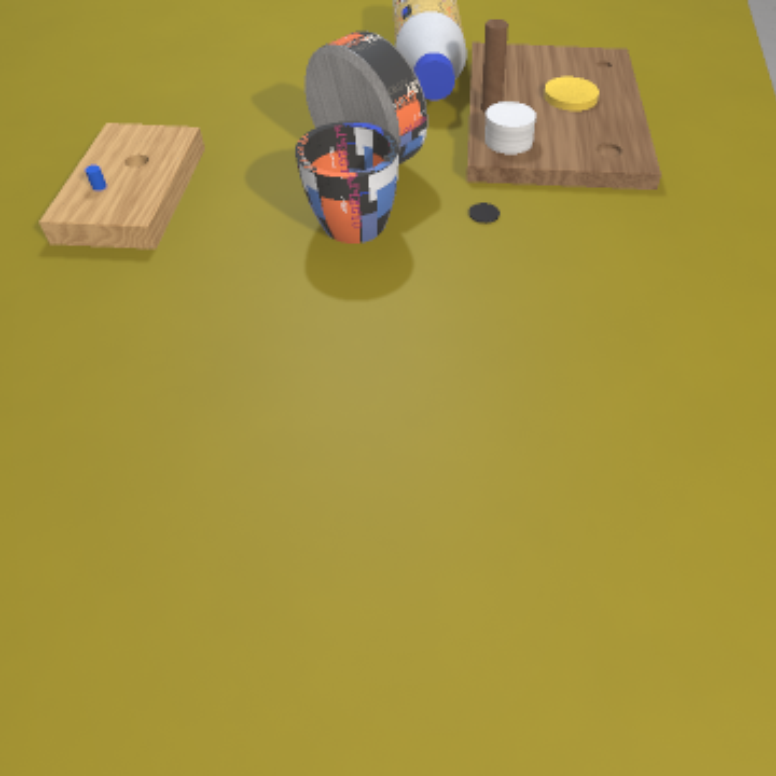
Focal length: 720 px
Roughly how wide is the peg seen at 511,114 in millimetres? 34
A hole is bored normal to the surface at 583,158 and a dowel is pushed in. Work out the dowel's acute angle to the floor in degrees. 90
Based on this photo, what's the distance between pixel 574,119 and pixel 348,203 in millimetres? 209
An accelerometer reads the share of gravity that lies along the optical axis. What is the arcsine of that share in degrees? 49
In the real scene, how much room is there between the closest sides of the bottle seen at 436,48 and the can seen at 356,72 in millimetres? 52
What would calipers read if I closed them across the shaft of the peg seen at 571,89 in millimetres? 41
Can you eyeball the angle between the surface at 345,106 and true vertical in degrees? 0
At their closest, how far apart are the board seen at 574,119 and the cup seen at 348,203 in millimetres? 62
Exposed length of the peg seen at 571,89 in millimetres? 6
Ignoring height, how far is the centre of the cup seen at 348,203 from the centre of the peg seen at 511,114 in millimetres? 132
